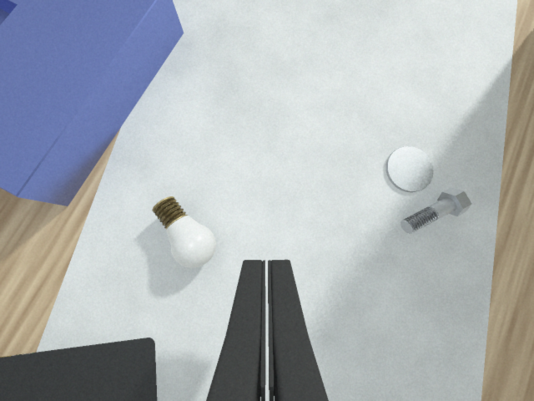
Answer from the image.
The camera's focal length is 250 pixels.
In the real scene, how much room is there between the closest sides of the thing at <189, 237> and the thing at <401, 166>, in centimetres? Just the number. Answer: 9.7
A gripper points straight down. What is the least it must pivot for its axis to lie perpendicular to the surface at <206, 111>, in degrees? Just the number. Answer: 0
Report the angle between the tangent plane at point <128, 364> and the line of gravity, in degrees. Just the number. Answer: 90
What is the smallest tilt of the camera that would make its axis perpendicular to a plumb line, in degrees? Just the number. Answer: 80
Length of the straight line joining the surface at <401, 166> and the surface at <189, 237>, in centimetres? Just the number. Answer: 11.5
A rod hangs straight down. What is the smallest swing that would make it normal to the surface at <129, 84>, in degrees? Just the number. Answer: 90
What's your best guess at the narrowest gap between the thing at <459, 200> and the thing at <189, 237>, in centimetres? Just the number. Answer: 9.3
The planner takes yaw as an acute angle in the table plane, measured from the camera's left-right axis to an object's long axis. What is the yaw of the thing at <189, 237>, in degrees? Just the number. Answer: 52
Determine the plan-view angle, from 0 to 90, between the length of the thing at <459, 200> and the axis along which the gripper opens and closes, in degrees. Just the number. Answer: 26
